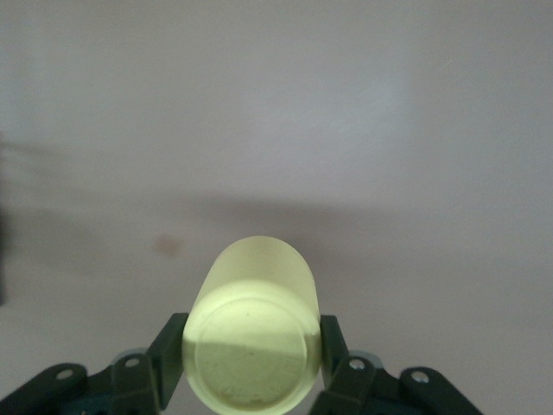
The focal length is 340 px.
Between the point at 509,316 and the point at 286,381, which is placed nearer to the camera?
the point at 286,381

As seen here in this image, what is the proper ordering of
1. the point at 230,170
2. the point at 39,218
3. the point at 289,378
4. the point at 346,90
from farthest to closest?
the point at 39,218
the point at 230,170
the point at 346,90
the point at 289,378

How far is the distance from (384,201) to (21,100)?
17.34 inches

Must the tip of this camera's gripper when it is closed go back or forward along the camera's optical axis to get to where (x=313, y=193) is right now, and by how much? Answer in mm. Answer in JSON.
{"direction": "forward", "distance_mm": 216}

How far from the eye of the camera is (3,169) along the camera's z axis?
40.6 cm

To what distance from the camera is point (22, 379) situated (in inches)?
17.63

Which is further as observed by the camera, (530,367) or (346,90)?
(530,367)

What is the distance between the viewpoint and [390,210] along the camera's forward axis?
376 mm

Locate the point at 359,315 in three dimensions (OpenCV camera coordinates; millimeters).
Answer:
(95, 126, 396)

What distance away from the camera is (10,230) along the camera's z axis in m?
0.42

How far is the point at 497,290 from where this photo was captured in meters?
0.38

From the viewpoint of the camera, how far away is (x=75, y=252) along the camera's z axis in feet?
1.36

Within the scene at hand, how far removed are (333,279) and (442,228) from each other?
0.14 metres

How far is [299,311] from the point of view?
128 millimetres

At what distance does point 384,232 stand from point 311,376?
27.4 cm

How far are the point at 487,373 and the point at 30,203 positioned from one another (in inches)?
23.27

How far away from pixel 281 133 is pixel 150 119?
15.1cm

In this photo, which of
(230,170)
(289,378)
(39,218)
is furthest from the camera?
(39,218)

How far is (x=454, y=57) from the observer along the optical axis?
0.35 metres

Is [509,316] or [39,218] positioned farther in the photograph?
[39,218]

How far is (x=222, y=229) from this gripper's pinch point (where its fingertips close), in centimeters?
24.0

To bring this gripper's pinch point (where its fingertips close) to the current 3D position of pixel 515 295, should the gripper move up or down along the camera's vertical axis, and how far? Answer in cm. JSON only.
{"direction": "down", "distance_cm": 3.9}

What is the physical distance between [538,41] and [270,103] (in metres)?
0.28

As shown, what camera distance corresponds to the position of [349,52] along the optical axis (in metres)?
0.35

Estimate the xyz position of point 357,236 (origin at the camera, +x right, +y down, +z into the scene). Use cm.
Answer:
(9.0, 3.2, 38.3)

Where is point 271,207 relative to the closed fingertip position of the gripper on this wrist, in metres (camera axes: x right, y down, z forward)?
(0.003, -0.061, 0.222)

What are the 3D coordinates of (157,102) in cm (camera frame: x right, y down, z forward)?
(-13.8, -12.1, 37.9)
